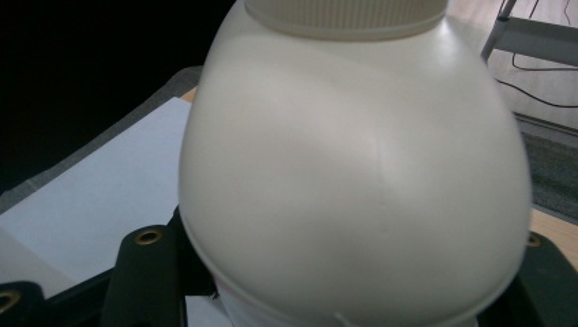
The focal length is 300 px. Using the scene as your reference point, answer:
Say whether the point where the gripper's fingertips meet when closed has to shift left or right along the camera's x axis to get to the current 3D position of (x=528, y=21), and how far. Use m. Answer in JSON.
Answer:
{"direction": "right", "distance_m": 0.995}

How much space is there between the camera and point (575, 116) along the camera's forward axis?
4.546ft

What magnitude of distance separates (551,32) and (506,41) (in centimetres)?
14.6

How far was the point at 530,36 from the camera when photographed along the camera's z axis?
49.00 inches

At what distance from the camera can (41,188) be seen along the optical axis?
1.297 feet

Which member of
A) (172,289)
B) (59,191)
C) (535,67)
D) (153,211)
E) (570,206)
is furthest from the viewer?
(535,67)

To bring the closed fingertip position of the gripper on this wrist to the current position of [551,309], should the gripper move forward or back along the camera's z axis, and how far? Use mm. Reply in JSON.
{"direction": "back", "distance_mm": 58}

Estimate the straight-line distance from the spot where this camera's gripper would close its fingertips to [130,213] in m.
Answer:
0.33

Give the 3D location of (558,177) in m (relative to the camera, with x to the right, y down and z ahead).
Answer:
(1.070, 0.054, 1.161)

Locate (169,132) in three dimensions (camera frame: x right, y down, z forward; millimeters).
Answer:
(-183, -49, 459)

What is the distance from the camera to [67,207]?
14.62 inches

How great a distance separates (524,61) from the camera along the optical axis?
169.8 cm

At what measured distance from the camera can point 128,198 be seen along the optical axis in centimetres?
37.8

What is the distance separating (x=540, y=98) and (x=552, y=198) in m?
0.65

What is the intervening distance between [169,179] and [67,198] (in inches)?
5.15

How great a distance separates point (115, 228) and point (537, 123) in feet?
5.65

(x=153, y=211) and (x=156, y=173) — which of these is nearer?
(x=153, y=211)

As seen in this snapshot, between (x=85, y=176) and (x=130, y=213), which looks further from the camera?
(x=85, y=176)

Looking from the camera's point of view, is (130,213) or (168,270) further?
(130,213)

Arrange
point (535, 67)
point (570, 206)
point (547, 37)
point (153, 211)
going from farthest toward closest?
point (535, 67)
point (547, 37)
point (570, 206)
point (153, 211)

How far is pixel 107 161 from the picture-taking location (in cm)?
42.3

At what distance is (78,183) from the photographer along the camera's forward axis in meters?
0.40

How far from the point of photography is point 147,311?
5.6 centimetres

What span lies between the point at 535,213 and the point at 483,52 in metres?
1.30

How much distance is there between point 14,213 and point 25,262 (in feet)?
0.28

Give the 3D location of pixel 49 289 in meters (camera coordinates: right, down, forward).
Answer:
(-0.246, 0.130, 0.304)

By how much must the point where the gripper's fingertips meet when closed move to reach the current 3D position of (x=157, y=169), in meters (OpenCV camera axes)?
(-0.189, -0.001, 0.296)
